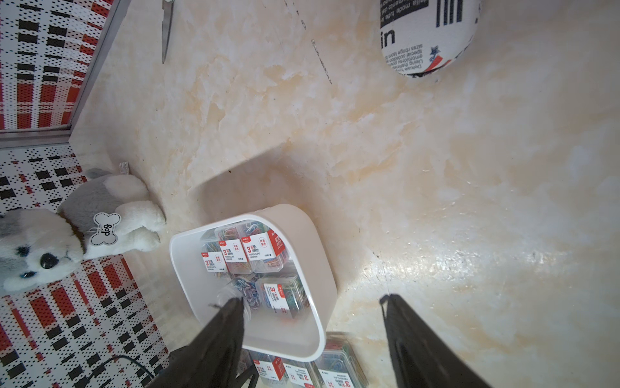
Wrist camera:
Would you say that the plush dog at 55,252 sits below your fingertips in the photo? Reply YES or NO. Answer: NO
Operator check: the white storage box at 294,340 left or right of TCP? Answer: left
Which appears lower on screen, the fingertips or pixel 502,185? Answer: the fingertips
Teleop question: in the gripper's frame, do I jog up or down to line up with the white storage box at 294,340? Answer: down
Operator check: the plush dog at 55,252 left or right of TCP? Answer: left
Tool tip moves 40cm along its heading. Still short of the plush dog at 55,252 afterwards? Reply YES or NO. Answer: NO
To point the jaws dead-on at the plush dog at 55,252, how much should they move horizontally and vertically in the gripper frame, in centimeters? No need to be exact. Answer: left by 37cm; down by 13cm
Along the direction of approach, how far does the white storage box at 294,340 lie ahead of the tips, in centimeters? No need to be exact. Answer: 10cm
